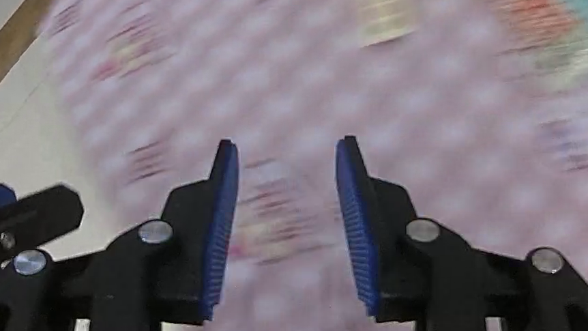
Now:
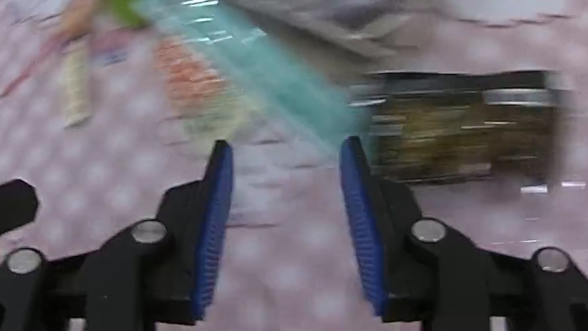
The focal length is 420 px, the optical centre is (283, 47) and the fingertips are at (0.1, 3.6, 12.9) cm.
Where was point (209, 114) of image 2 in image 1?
[561, 49]
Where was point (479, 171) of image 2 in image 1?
out of view
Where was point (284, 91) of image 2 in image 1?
out of view
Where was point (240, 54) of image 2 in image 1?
out of view
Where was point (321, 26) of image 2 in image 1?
out of view
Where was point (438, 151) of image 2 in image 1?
out of view
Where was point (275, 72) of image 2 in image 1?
out of view
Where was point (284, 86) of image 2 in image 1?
out of view
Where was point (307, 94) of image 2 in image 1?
out of view
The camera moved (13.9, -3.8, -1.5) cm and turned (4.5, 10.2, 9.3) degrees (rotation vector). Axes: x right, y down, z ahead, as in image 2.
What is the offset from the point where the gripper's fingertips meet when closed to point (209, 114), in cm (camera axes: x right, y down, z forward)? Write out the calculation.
Same point in image 1: (561, 49)
Lens distortion: too large to triangulate
Estimated depth ≈ 21.4 cm
Right of the camera ≈ -3.9 cm
Down from the camera ≈ 3.5 cm
Offset = (right, down, depth) − fingertips = (-3.9, 3.5, 21.4) − (0.1, 3.6, 12.9) = (-4.0, -0.1, 8.5) cm
Between the fingers? no
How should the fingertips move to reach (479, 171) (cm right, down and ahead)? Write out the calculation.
Same point in image 1: out of view, so can't triangulate
Estimated depth ≈ 15.5 cm
Right of the camera ≈ 8.1 cm
Down from the camera ≈ 5.2 cm
Offset = (right, down, depth) − fingertips = (8.1, 5.2, 15.5) − (0.1, 3.6, 12.9) = (8.0, 1.6, 2.6) cm
Between the fingers? no
